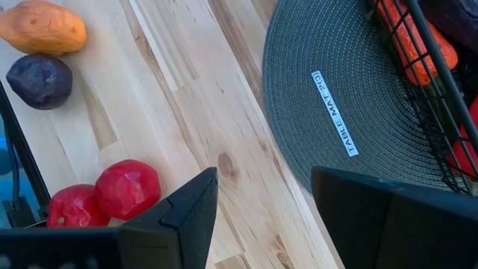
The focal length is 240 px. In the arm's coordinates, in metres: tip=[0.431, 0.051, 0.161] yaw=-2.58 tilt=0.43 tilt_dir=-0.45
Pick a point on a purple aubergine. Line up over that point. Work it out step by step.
Purple aubergine: pixel (39, 75)
Going straight down, the gripper lands at: (287, 152)
Offset right in the picture ≈ -0.275 m
Offset up in the picture ≈ 0.085 m
Picture right, in the arm's axes = (cos(yaw), sin(yaw)) = (cos(-2.58), sin(-2.58)) = (-0.846, -0.533)
Picture up, in the arm's axes = (-sin(yaw), cos(yaw)) = (0.533, -0.846)
Move = offset right · picture right + offset up · picture up = -0.275 · (-0.846, -0.533) + 0.085 · (0.533, -0.846) = (0.278, 0.075) m
New position = tip + move = (0.431, 0.051) + (0.278, 0.075) = (0.709, 0.126) m
Distance to move = √(0.278² + 0.075²) = 0.288 m
Lined up before the move (within 0.02 m)? 0.288 ≥ 0.02, so no
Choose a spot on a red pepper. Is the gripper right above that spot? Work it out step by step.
Red pepper: pixel (128, 189)
Going straight down, the gripper lands at: (287, 152)
Offset right in the picture ≈ -0.159 m
Offset up in the picture ≈ -0.039 m
Picture right, in the arm's axes = (cos(yaw), sin(yaw)) = (cos(-2.58), sin(-2.58)) = (-0.846, -0.533)
Picture up, in the arm's axes = (-sin(yaw), cos(yaw)) = (0.533, -0.846)
Move = offset right · picture right + offset up · picture up = -0.159 · (-0.846, -0.533) + (-0.039) · (0.533, -0.846) = (0.114, 0.118) m
New position = tip + move = (0.431, 0.051) + (0.114, 0.118) = (0.545, 0.169) m
Distance to move = √(0.114² + 0.118²) = 0.164 m
Lined up (within 0.02 m)? 0.164 ≥ 0.02, so no
